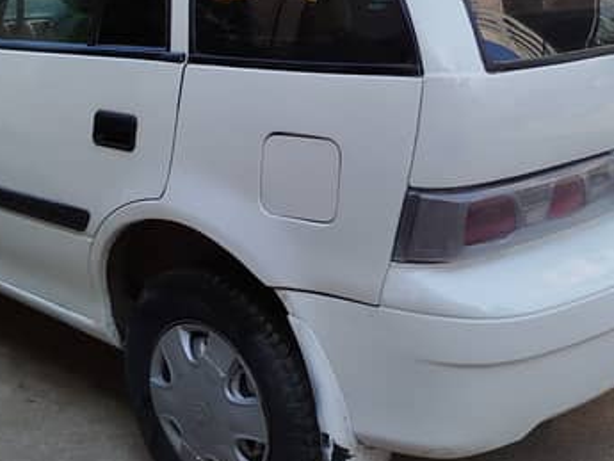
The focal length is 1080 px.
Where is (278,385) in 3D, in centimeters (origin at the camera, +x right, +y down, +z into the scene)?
(-7, 36, 252)

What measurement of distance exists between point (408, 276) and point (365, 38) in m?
0.52

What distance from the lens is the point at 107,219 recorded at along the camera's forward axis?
286 cm

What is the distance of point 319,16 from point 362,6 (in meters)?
0.12

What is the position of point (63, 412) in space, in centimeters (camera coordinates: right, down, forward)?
(-78, 58, 347)

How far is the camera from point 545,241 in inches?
95.0

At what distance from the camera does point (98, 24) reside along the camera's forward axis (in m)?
2.92

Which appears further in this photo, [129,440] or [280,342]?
[129,440]

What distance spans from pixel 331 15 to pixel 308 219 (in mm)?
457

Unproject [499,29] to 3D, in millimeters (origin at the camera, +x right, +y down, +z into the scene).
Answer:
(414, -433, 2323)

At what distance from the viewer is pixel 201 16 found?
8.68 ft

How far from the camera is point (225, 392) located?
2.71m

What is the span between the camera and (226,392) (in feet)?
8.89

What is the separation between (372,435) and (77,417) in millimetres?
1342

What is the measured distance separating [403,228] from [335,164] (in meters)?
0.21

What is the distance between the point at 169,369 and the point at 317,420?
0.52m

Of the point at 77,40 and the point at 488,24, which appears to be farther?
the point at 77,40

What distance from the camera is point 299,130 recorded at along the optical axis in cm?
238

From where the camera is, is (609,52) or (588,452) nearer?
(609,52)

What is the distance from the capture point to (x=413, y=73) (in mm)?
2223

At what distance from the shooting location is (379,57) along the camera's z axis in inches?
90.0
